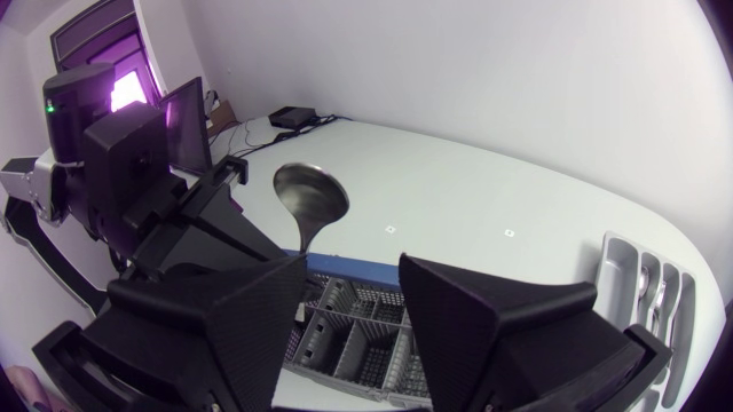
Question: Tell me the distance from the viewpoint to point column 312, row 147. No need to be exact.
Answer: About 90 cm

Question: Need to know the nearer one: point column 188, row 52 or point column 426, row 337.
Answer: Point column 426, row 337

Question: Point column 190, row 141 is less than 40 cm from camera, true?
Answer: Nope

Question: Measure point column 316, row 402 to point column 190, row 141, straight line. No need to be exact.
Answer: About 99 cm

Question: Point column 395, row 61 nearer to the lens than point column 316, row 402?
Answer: Nope

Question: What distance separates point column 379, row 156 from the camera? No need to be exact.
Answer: About 74 cm

